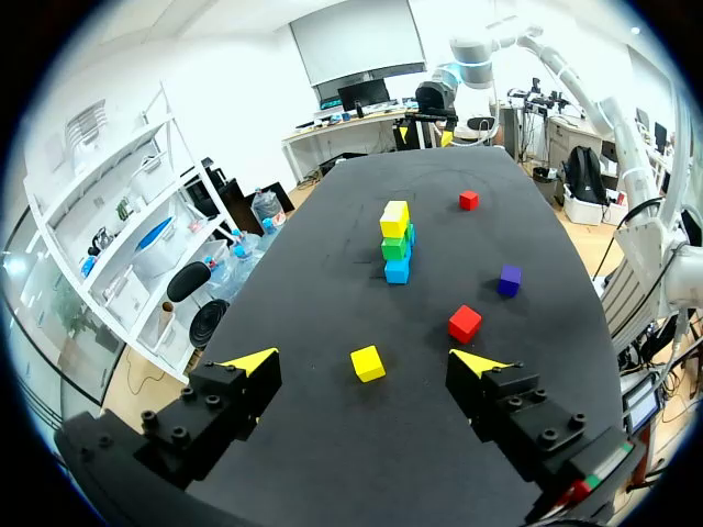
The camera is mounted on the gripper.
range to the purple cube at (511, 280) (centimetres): 26.9
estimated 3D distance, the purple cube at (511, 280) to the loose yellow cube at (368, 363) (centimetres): 21.8
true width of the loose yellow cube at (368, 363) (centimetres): 3.2
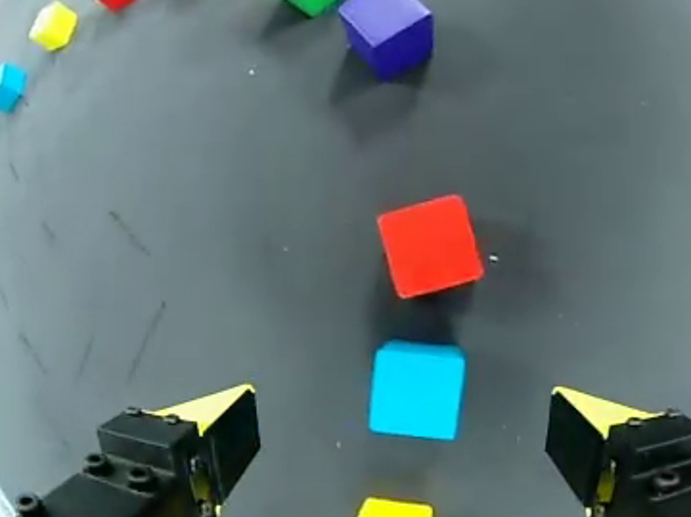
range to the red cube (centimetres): 13.5
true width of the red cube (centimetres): 3.0
